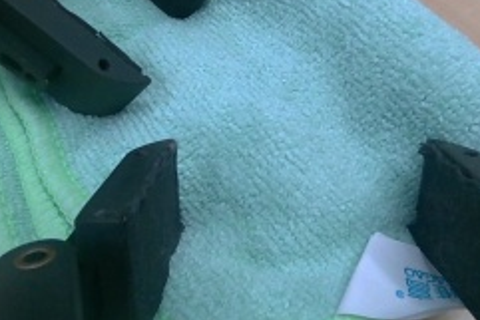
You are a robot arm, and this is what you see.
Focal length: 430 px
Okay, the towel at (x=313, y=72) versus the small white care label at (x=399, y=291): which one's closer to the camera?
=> the small white care label
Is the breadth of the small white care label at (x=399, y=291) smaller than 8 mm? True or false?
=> false
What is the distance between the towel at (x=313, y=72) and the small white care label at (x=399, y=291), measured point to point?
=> roughly 55 mm
